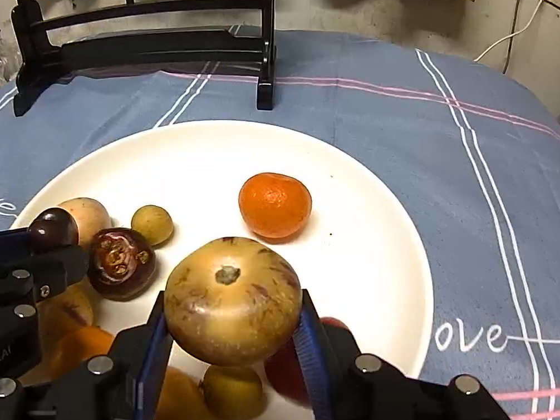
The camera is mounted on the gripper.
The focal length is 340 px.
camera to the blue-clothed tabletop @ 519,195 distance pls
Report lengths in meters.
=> 0.224 m
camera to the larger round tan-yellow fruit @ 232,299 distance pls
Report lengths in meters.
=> 0.096 m
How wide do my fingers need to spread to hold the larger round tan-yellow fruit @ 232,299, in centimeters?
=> 4.2 cm
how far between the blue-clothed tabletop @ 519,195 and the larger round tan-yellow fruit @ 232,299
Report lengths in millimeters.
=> 284 mm
